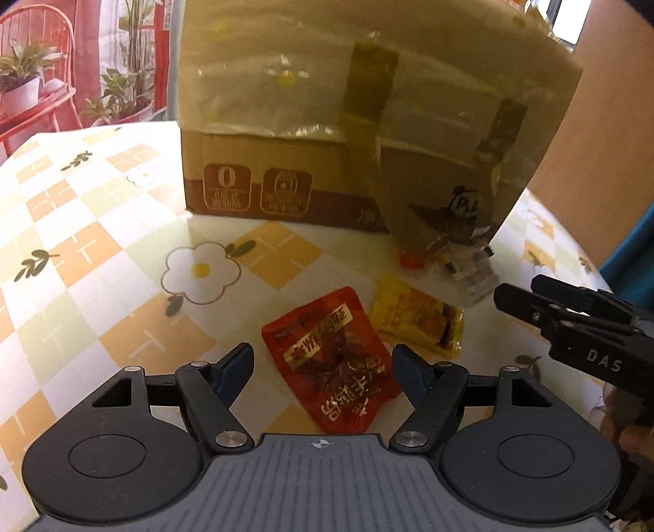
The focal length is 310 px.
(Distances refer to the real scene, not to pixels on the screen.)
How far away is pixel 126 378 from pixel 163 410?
7.6cm

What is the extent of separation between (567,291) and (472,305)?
93mm

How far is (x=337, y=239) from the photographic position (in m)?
0.262

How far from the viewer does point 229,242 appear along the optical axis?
9.33 inches

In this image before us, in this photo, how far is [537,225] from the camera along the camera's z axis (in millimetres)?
407

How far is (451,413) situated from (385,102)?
165 mm

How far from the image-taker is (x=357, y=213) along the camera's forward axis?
25.3 centimetres

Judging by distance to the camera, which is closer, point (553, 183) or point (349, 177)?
point (349, 177)

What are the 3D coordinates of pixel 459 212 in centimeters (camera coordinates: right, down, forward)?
(11.4, -5.1, 23.0)

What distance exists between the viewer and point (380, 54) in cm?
13.4

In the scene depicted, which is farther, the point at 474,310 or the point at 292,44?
the point at 474,310

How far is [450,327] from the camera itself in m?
0.215

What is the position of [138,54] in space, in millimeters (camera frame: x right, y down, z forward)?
(-646, -781, 725)

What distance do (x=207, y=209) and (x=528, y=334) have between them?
316 millimetres

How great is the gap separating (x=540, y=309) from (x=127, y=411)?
24.0 centimetres

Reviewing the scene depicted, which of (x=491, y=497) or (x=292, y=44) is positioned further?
(x=292, y=44)

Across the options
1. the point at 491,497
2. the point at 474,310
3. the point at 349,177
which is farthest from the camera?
the point at 474,310

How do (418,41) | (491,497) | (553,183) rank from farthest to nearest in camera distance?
(553,183) > (418,41) > (491,497)

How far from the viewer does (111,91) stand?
2.322 ft

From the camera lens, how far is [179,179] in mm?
280

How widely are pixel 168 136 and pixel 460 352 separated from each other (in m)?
0.405

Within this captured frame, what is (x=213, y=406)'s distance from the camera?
7.3cm

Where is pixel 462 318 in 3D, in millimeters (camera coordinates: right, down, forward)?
(113, 35, 223)
